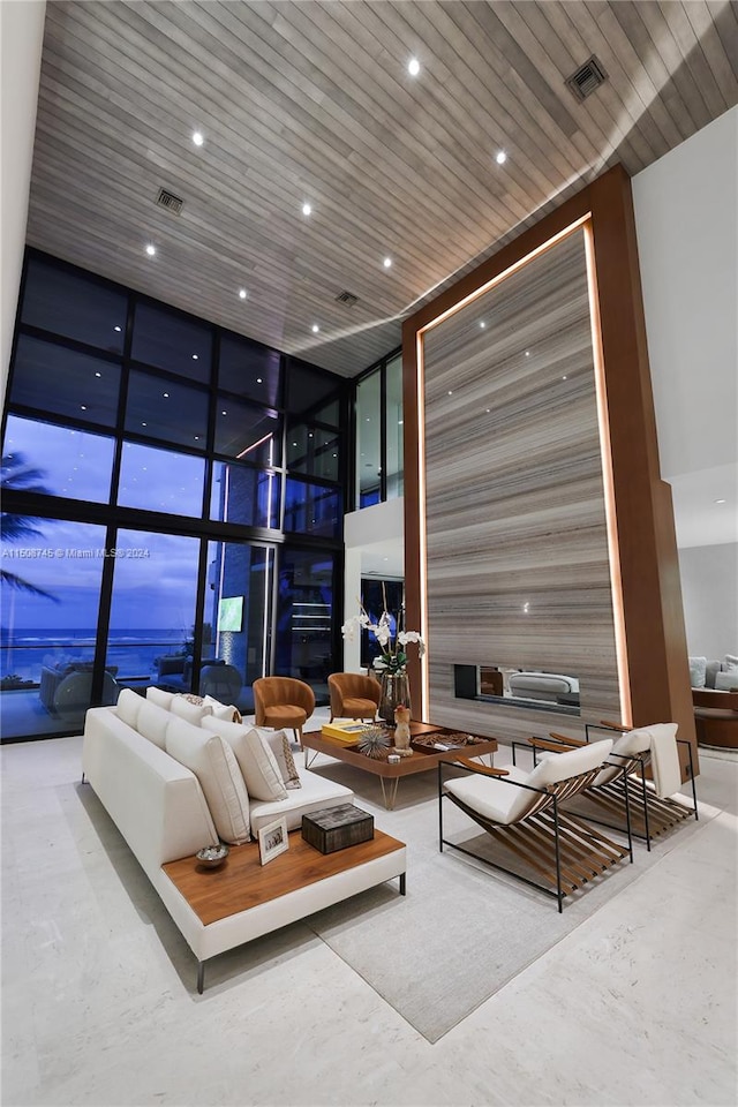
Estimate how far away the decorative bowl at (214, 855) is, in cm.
212.3
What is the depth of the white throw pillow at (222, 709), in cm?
317.5
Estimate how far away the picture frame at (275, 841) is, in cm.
225.2
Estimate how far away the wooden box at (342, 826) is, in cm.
236.9
